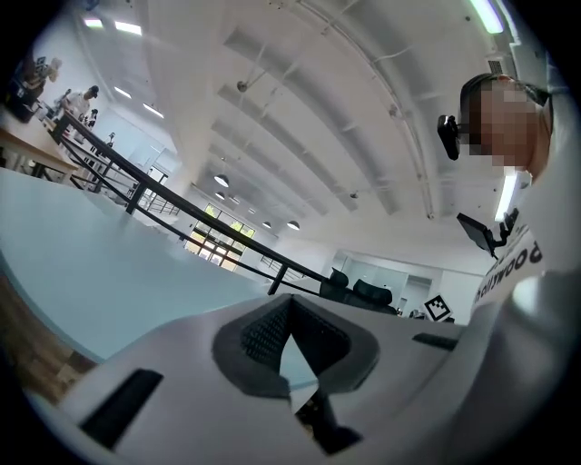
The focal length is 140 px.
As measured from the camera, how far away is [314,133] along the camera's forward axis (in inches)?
102.48

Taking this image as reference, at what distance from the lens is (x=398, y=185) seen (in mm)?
2625

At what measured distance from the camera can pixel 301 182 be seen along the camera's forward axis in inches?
175.33

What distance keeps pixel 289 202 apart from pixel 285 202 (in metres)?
0.17

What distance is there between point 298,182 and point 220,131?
2.94 metres

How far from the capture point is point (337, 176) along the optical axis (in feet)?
11.58

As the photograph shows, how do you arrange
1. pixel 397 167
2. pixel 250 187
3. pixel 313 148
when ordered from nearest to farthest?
pixel 397 167, pixel 313 148, pixel 250 187

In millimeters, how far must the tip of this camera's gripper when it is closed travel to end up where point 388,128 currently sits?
2832

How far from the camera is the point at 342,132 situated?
2.17 metres

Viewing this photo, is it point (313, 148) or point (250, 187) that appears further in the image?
point (250, 187)

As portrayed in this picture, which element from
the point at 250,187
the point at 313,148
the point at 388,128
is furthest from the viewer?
the point at 250,187

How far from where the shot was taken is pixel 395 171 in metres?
2.35

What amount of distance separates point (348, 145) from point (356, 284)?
8.337 feet

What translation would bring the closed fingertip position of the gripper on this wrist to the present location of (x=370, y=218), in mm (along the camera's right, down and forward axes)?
(2605, -426, 3996)

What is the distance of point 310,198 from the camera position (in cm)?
504.7

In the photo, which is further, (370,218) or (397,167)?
(370,218)

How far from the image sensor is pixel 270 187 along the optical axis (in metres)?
5.24

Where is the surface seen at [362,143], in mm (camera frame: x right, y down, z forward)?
(1388, -1679, 2216)

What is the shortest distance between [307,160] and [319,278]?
307.3 centimetres

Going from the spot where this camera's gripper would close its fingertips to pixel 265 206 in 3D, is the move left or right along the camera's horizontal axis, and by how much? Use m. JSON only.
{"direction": "left", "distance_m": 1.198}

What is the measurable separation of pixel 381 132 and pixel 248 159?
3903 mm

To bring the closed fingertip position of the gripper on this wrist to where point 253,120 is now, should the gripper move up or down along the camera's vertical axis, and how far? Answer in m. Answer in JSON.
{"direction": "up", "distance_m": 2.607}

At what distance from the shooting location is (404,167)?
2129 mm

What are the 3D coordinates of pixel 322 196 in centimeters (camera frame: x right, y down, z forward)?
(112.2, -116.9, 467.9)

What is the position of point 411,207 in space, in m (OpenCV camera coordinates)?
(3.181, -0.588, 2.905)

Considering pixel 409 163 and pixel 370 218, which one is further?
pixel 370 218

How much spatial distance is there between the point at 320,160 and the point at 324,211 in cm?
246.1
